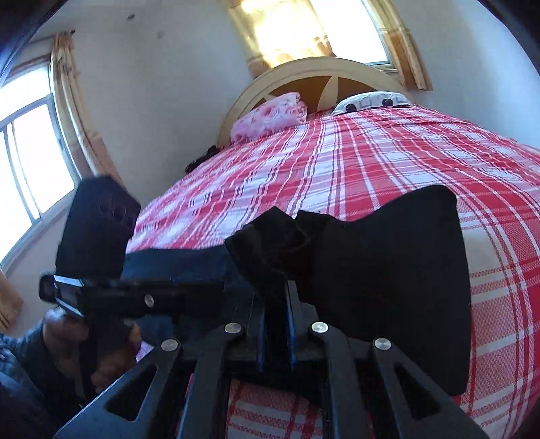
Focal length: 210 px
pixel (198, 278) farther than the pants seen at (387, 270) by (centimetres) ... 9.6
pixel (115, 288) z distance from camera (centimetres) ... 8.1
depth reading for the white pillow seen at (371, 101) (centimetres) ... 108.3
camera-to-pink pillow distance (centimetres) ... 122.4
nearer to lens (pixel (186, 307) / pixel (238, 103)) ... pixel (186, 307)
